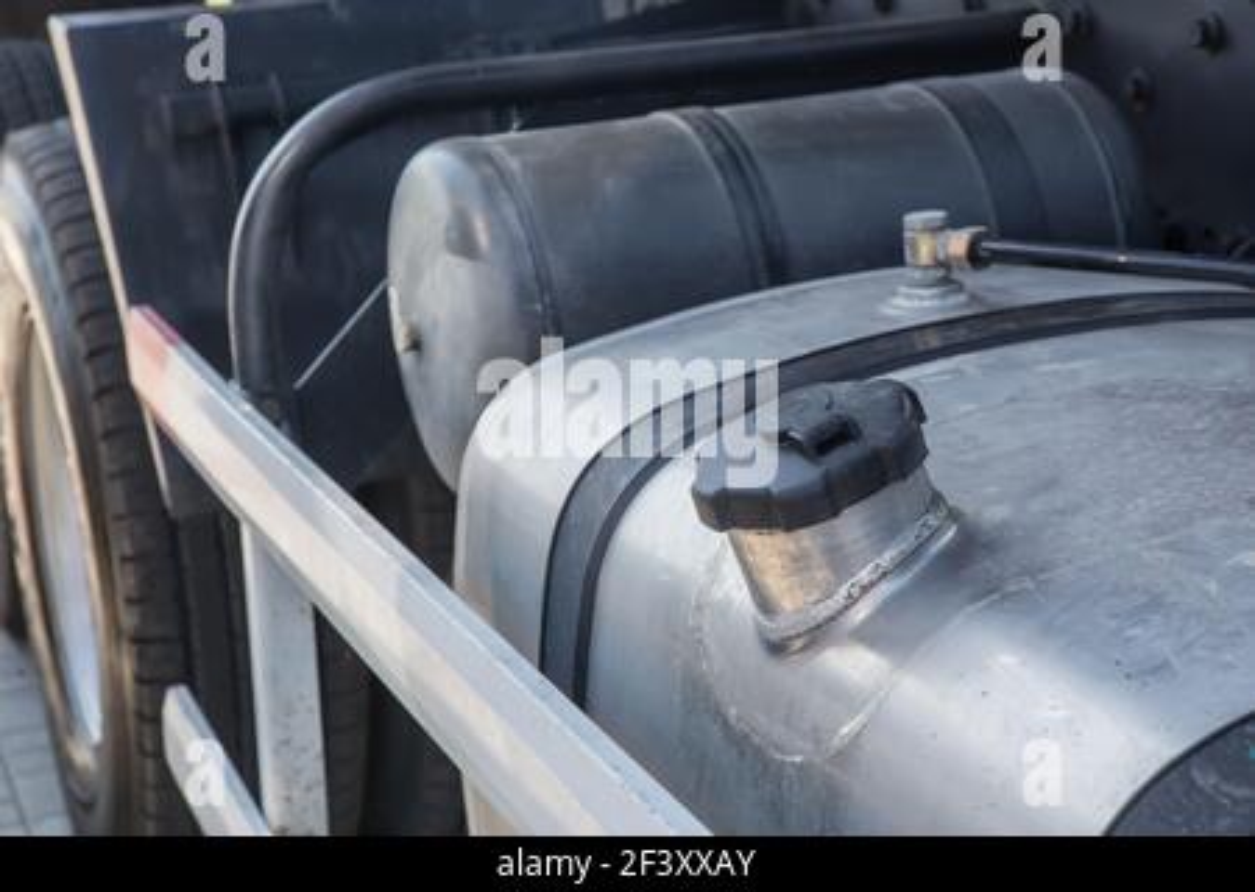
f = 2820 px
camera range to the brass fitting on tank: 5.6 feet
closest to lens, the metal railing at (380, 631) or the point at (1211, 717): the point at (1211, 717)
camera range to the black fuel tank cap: 4.6 feet
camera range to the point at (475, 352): 6.1 feet
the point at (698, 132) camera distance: 6.3 feet
